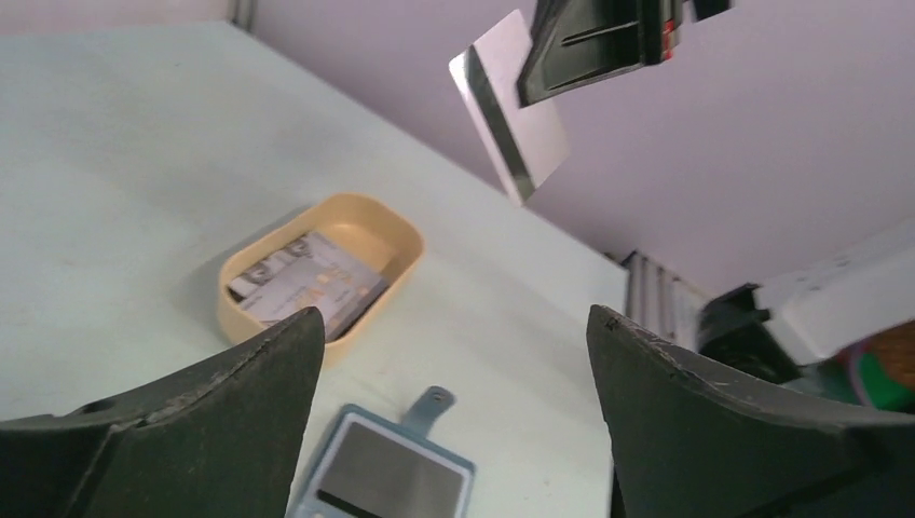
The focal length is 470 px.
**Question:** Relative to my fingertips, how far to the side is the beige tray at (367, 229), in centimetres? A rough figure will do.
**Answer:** left by 9 cm

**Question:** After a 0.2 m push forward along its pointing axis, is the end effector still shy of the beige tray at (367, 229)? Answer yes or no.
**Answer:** yes

